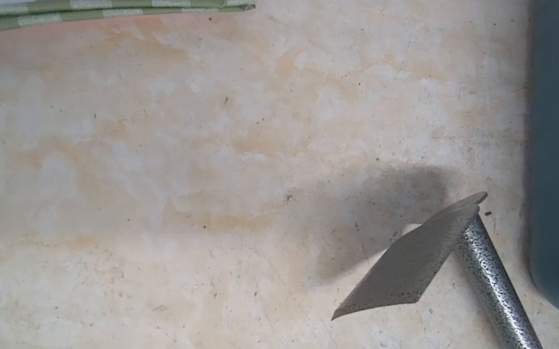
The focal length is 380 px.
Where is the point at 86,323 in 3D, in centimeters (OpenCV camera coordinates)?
(-11.8, 8.5, 21.4)

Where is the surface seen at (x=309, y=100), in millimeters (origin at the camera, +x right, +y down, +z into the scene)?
(20, -46, 286)

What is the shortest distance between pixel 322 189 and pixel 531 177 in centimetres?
16.5

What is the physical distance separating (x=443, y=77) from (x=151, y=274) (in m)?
0.25

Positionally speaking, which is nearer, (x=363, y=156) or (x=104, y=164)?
(x=104, y=164)

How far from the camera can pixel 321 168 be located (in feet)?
0.90

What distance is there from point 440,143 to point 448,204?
4.3cm

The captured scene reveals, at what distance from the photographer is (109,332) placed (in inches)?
8.50

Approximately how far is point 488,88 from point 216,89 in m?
0.21

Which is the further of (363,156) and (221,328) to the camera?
(363,156)

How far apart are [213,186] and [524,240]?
23.6cm

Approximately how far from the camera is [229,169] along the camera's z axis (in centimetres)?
26.0

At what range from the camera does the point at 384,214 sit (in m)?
0.28

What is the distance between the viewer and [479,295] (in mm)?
260

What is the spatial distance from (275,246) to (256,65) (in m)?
0.12

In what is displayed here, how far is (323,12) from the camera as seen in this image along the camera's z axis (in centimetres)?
30.6

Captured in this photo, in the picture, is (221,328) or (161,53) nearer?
(221,328)

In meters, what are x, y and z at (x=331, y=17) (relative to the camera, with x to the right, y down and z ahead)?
(0.036, -0.103, 0.307)

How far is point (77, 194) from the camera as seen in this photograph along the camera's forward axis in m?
0.23

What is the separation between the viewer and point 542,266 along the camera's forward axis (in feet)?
0.89

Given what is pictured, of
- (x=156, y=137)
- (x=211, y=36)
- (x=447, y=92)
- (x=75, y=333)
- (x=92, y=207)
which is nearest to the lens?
(x=75, y=333)

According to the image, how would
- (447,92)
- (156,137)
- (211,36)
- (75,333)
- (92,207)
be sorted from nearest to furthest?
(75,333), (92,207), (156,137), (211,36), (447,92)

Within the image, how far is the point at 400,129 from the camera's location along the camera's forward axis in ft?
0.97
